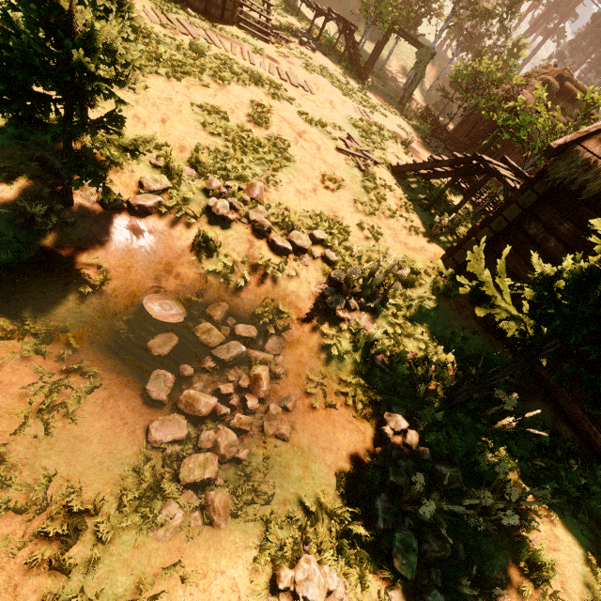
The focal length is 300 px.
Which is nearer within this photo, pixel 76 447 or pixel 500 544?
pixel 76 447

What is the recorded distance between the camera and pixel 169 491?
395 cm

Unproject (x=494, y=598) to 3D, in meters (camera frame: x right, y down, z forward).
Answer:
(2.84, 4.37, 4.40)

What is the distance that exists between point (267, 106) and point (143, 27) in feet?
14.0

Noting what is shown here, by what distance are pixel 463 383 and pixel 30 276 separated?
323 inches

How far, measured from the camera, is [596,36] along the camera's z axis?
4469 centimetres

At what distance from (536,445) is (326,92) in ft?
50.9

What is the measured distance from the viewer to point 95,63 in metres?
3.42

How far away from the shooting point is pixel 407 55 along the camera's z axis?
127ft

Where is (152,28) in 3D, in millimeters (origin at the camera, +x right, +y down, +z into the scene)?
(-4687, -8616, 9523)

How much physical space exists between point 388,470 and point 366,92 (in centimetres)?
2209

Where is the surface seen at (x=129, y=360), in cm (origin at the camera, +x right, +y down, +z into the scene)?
(-284, 99, 498)

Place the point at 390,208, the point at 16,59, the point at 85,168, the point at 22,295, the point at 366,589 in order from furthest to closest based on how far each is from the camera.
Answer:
the point at 390,208
the point at 22,295
the point at 85,168
the point at 366,589
the point at 16,59

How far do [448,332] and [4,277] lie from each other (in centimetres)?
831

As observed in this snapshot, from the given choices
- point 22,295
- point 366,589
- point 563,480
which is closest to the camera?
point 366,589

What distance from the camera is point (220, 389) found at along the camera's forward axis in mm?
5047

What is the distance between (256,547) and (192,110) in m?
9.68

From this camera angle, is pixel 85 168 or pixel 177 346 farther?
pixel 177 346

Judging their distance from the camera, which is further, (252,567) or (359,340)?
(359,340)

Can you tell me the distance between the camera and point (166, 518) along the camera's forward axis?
3.69m

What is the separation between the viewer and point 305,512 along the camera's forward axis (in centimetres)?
441

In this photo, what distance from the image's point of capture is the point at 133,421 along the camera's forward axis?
14.3ft

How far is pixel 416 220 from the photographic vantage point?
9.70 meters
